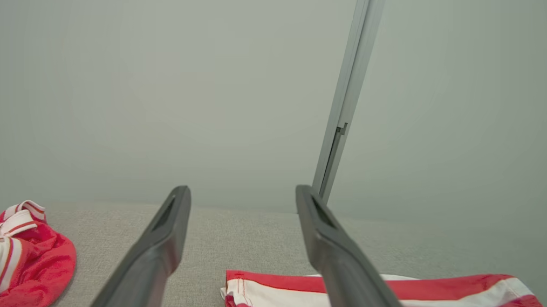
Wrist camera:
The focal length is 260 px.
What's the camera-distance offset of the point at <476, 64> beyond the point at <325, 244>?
68cm
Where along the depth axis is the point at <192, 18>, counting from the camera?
60cm
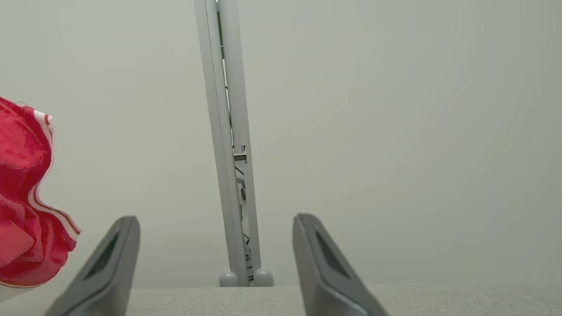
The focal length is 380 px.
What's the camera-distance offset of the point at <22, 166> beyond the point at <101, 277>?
20cm
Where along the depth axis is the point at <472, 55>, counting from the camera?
69cm
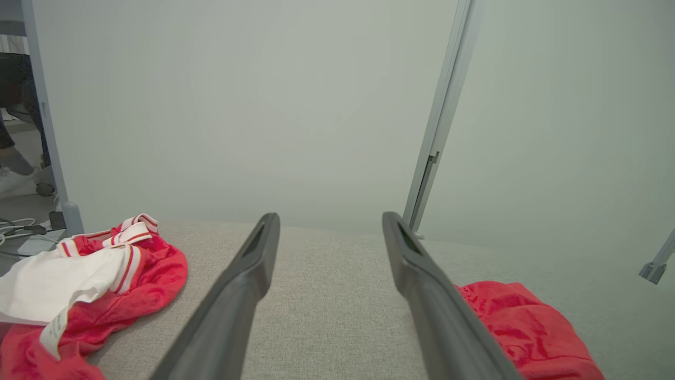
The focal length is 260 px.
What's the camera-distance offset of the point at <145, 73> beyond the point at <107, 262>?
36cm
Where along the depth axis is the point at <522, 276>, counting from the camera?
42cm
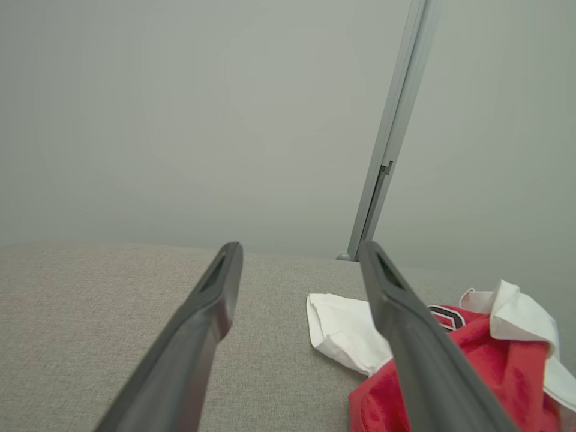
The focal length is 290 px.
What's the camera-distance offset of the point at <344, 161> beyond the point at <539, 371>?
54cm
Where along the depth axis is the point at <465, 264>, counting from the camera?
84cm
